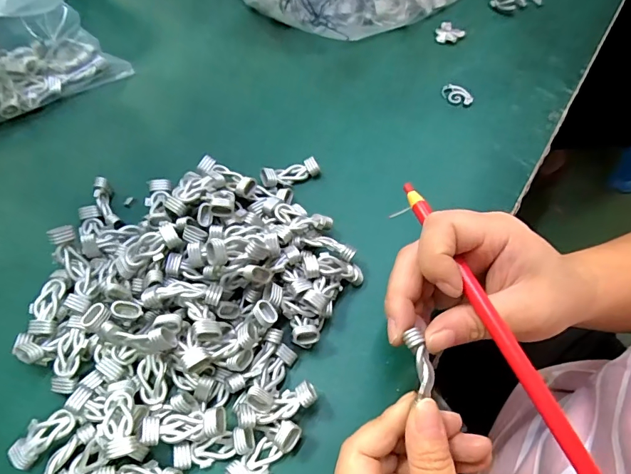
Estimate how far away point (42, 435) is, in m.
0.235
